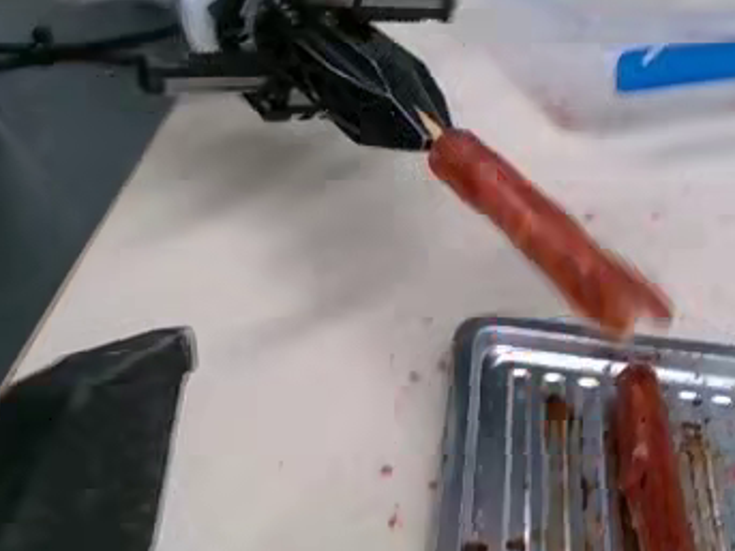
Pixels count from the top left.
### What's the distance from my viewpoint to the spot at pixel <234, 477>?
approx. 270 millimetres

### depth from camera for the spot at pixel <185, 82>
approx. 311 millimetres

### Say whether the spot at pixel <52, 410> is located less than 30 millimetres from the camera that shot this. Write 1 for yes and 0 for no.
0

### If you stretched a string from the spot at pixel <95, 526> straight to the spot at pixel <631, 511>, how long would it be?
approx. 219 millimetres

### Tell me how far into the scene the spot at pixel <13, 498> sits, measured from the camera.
approx. 64 millimetres

